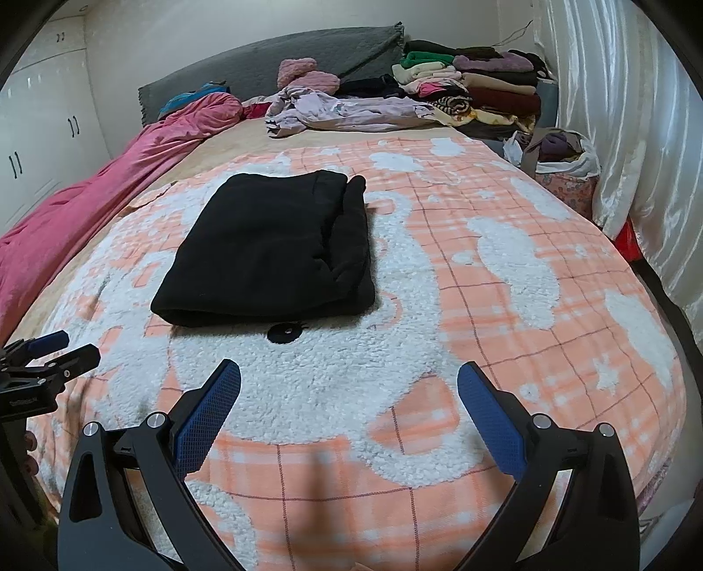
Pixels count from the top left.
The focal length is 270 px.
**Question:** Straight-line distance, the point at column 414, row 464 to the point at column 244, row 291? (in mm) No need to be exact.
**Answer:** My estimate is 175 millimeters.

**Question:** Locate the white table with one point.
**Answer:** No white table in view, so I can't say.

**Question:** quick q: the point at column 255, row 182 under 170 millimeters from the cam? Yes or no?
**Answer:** No.

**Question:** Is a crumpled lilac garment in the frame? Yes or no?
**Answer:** Yes.

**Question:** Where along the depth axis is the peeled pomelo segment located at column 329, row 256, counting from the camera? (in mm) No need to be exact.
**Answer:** No peeled pomelo segment in view, so I can't say.

